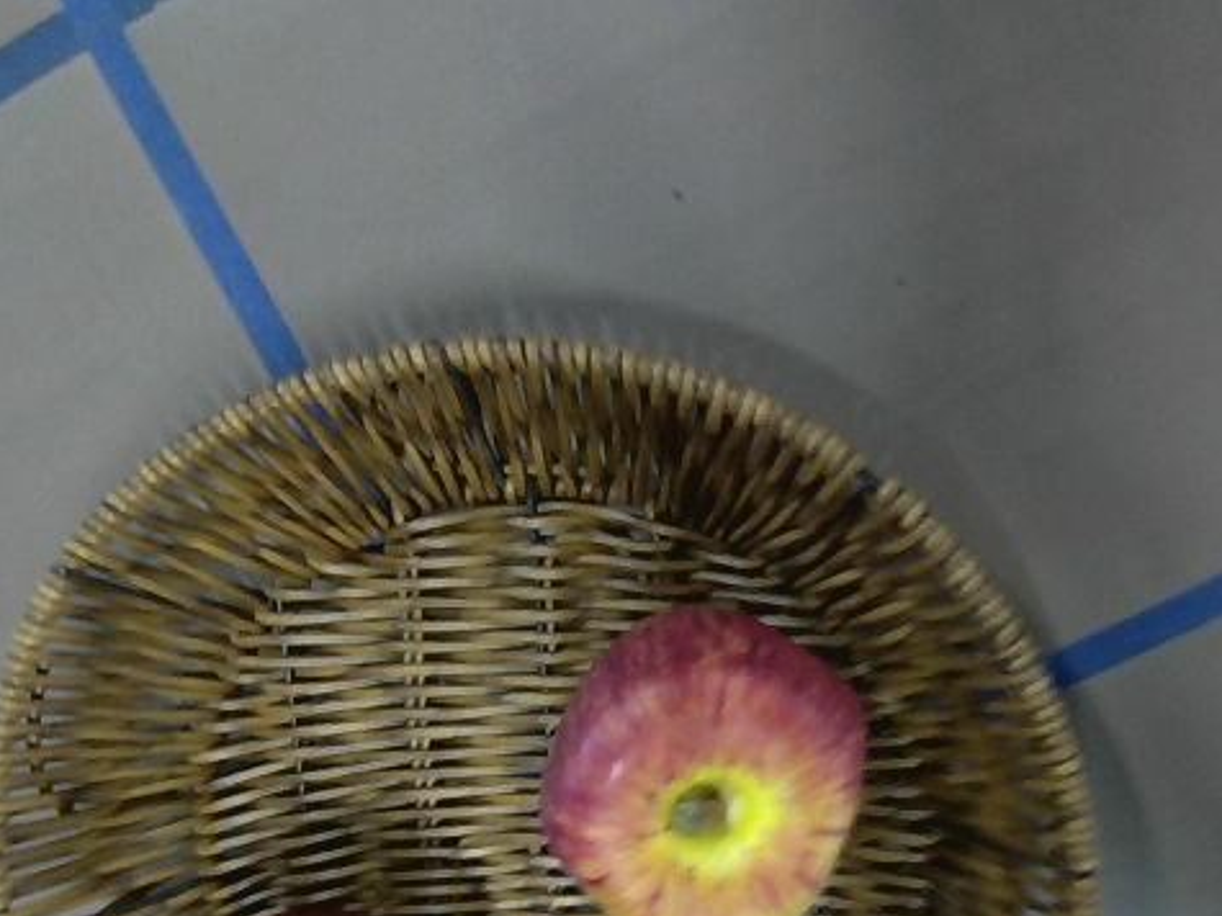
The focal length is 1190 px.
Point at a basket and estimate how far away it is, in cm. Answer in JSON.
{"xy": [297, 667], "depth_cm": 27.7}
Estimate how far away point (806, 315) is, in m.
0.270
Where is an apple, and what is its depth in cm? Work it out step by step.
Location: (708, 744)
Edge pixels: (564, 715), (838, 851)
Size in the image = √((838 - 564)² + (851 - 715)²) = 306 px
True size ≈ 5.8 cm
Depth = focal length · true size / size in the image = 1190 · 5.8 / 306 = 22.6 cm
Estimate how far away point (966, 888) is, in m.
0.281
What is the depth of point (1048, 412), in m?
0.274
